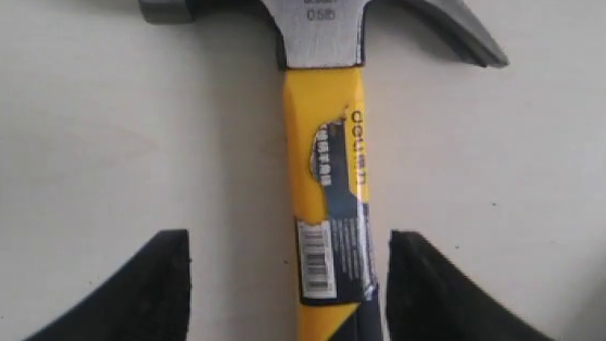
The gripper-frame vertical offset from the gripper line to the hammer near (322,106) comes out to 0.022 meters up.
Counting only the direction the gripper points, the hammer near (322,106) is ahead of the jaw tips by 0.048 meters.
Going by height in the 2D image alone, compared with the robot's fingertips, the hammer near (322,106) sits higher.
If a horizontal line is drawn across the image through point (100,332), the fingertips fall above it.
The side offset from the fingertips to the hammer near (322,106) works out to 0.008 meters to the right.
